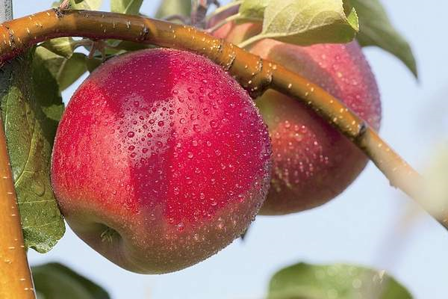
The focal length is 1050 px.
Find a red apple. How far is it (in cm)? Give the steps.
Location: (159, 159)
Edges: (121, 264), (199, 56)
Size in pixels = sqrt((199 - 121)**2 + (264 - 56)**2) = 222 px
Physical size ~ 7.5 cm
Distance = focal length * physical size / size in pixels = 1050 * 7.5 / 222 = 35.5 cm
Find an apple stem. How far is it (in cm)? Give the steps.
Location: (222, 23)
Edges: (207, 31), (239, 13)
Size in pixels = sqrt((239 - 207)**2 + (31 - 13)**2) = 37 px
Physical size ~ 1.6 cm
Distance = focal length * physical size / size in pixels = 1050 * 1.6 / 37 = 45.4 cm
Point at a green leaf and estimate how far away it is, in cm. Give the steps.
Location: (63, 66)
Edges: (36, 54), (81, 75)
Size in pixels = sqrt((81 - 36)**2 + (75 - 54)**2) = 50 px
Physical size ~ 2.0 cm
Distance = focal length * physical size / size in pixels = 1050 * 2.0 / 50 = 42.0 cm
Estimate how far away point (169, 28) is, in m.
0.36
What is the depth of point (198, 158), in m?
0.35
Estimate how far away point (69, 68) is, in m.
0.42
